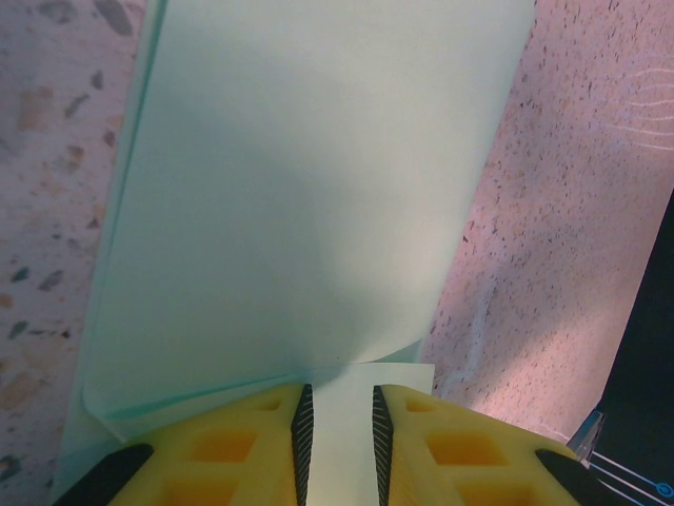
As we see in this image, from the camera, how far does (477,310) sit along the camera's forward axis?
15.4 cm

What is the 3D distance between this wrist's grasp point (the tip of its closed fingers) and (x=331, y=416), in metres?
0.02

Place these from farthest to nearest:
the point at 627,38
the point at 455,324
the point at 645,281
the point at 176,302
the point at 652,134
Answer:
the point at 645,281 → the point at 652,134 → the point at 627,38 → the point at 455,324 → the point at 176,302

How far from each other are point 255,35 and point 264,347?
57mm

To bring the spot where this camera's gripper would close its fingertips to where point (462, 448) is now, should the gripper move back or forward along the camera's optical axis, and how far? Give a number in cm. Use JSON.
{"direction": "back", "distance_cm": 2.5}

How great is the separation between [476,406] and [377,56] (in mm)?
159

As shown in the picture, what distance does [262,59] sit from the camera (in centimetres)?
6.5

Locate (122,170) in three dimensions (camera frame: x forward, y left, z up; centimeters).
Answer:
(5.5, 2.9, 1.1)

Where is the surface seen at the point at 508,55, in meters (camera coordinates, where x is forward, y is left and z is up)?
(0.119, -0.050, 0.058)

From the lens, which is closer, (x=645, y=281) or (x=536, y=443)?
(x=536, y=443)

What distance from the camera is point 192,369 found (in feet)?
0.24

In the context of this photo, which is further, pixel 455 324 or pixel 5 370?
pixel 455 324

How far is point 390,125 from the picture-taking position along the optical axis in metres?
0.09

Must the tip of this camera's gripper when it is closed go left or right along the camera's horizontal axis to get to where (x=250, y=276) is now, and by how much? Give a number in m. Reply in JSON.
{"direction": "left", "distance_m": 0.017}

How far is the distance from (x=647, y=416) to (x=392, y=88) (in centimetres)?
64.7

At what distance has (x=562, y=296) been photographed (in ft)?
0.79

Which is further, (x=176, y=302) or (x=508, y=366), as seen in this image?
(x=508, y=366)

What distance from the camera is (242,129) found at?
0.07m

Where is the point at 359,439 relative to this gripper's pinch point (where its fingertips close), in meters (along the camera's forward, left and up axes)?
(0.027, -0.005, -0.021)

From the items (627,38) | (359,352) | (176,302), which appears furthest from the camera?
(627,38)

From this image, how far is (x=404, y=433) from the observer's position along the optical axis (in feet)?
0.22

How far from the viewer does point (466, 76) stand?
106mm

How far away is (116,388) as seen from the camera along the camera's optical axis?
0.206ft

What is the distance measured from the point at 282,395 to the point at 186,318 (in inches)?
0.99

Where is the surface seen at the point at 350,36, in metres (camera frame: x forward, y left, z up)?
(0.076, -0.002, 0.040)

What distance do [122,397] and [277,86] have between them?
0.184 ft

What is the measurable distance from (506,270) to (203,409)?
0.13m
